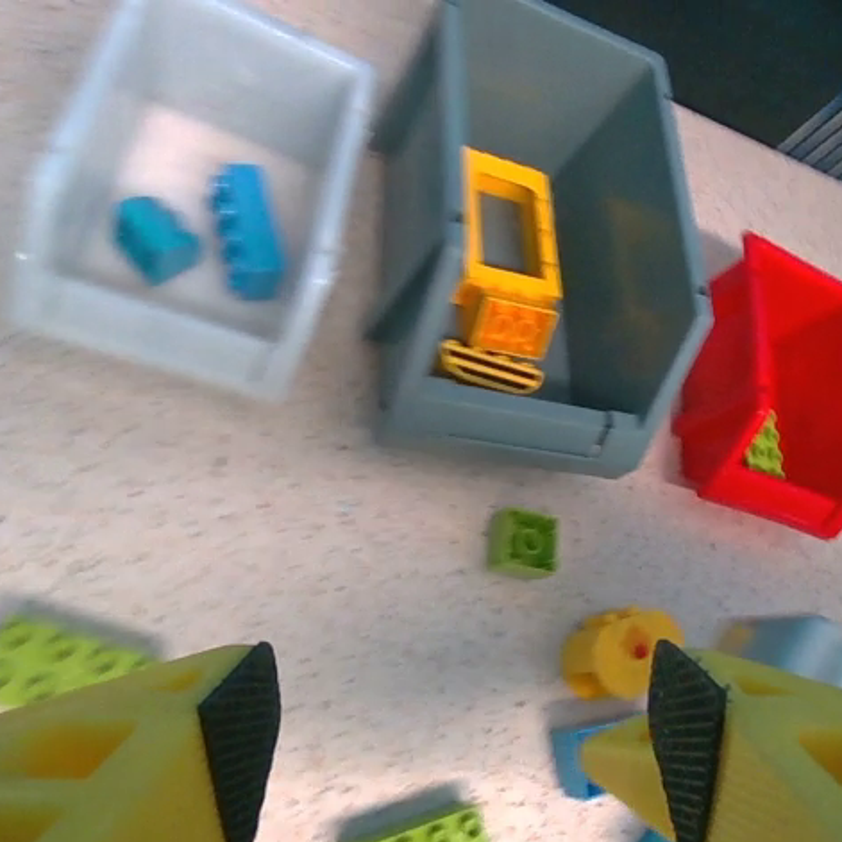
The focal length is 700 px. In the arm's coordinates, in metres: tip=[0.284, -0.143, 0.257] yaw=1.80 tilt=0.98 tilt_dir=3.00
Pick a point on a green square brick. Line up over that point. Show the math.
Green square brick: at (521, 537)
Where the gripper would land: (195, 714)
Error right in the picture ≈ 0.148 m
Error up in the picture ≈ 0.090 m
Picture right, in the arm's axes = (cos(yaw), sin(yaw)) = (cos(1.80), sin(1.80)) = (-0.227, 0.974)
Picture up, in the arm's axes = (-sin(yaw), cos(yaw)) = (-0.974, -0.227)
Move = error right · picture right + error up · picture up = 0.148 · (-0.227, 0.974) + 0.090 · (-0.974, -0.227) = (-0.121, 0.124) m
Goal = tip + move = (0.284, -0.143) + (-0.121, 0.124) = (0.163, -0.019) m
Length of the move = √((-0.121)² + 0.124²) = 0.173 m
Lined up to begin with (within 0.02 m)? 0.173 ≥ 0.02, so no
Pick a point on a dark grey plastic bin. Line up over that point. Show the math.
Dark grey plastic bin: at (510, 79)
Where the gripper would land: (195, 714)
Error right in the picture ≈ 0.121 m
Error up in the picture ≈ 0.366 m
Picture right, in the arm's axes = (cos(yaw), sin(yaw)) = (cos(1.80), sin(1.80)) = (-0.227, 0.974)
Picture up, in the arm's axes = (-sin(yaw), cos(yaw)) = (-0.974, -0.227)
Move = error right · picture right + error up · picture up = 0.121 · (-0.227, 0.974) + 0.366 · (-0.974, -0.227) = (-0.384, 0.035) m
Goal = tip + move = (0.284, -0.143) + (-0.384, 0.035) = (-0.100, -0.108) m
Length of the move = √((-0.384)² + 0.035²) = 0.386 m
Lined up to begin with (within 0.02 m)? 0.386 ≥ 0.02, so no
